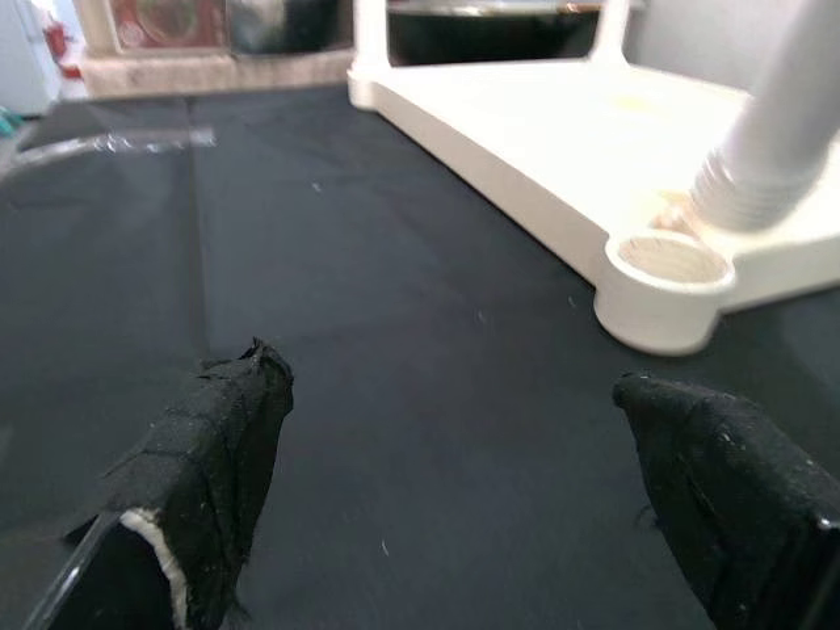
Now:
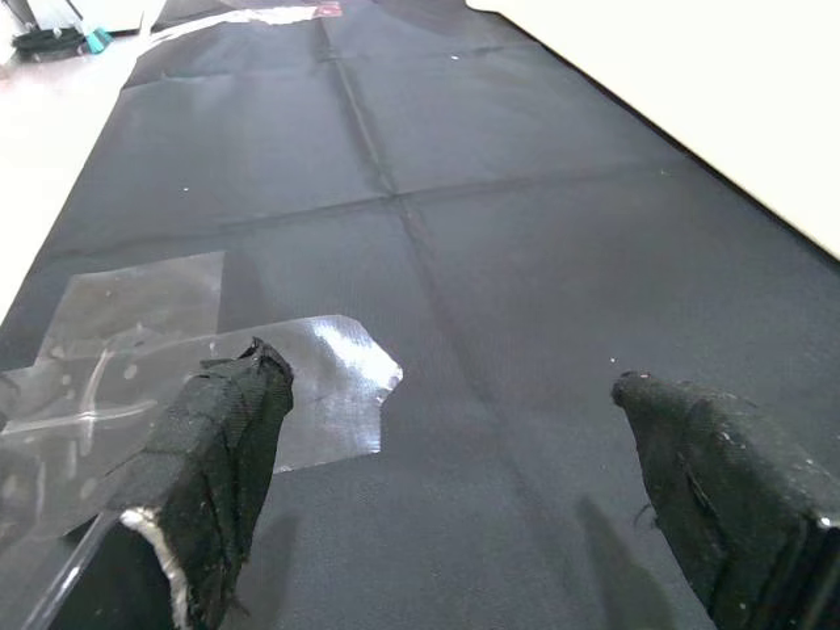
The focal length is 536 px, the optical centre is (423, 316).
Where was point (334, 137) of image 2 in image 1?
[173, 283]
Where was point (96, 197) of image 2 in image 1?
out of view
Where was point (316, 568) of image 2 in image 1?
out of view
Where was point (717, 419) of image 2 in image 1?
on the gripper
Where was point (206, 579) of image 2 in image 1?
on the gripper
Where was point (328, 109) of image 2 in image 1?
[176, 250]
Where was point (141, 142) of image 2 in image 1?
out of view
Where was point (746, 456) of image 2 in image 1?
on the gripper
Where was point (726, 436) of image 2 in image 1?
on the gripper
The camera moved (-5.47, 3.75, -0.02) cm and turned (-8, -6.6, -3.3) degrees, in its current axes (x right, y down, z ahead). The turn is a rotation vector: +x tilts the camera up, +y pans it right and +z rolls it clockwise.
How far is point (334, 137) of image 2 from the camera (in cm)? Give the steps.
Same point in image 1: (173, 283)
Lens distortion: small
Corrected for the turn = (173, 283) rotated by (8, 6.6, 3.3) degrees = (245, 198)
Shift in x = 245 - 334 = -89 px
Pixels from centre = 245 - 423 = -178 px
Depth = (focal length · move right - pixels from centre · move ahead) / shift = (536 · (-5.47) - (-178) · (-0.02)) / (-89) = (-2931.92 - 3.56) / (-89) = -2935.48 / (-89) = 33.0 cm
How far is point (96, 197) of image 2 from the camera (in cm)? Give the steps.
Same point in image 1: out of view, so can't triangulate
Depth ≈ 28.9 cm
